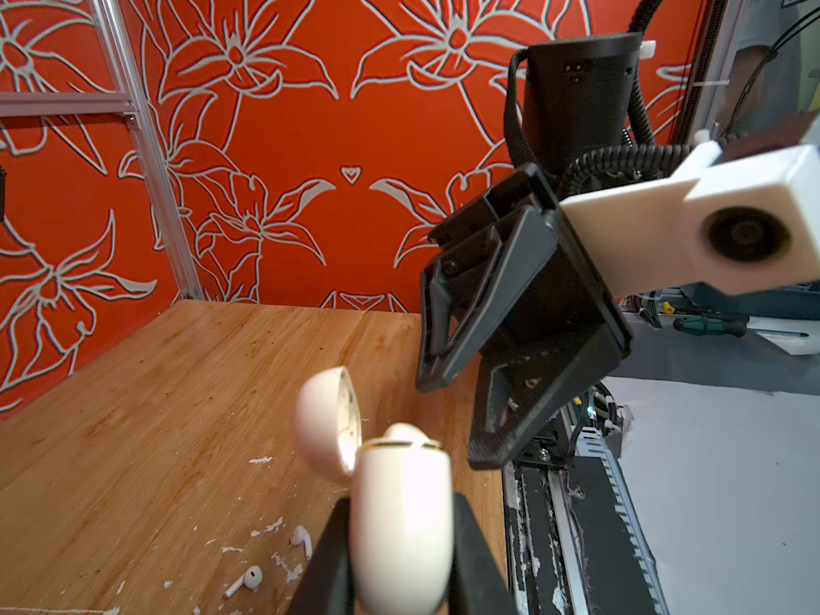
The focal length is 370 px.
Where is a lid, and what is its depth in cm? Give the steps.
Position in the image: (325, 428)
Edges: (318, 373), (335, 480)
Span in pixels = √((335 - 318)² + (480 - 373)²) = 108 px
Actual span ≈ 2.4 cm
Depth = focal length · actual span / span in pixels = 370 · 2.4 / 108 = 8.2 cm
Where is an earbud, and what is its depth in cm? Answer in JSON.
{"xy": [249, 580], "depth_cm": 33.6}
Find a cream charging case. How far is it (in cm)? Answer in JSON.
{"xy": [401, 510], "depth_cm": 6.9}
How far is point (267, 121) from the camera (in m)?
0.72
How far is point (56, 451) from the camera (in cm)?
48.2
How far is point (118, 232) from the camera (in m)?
0.73
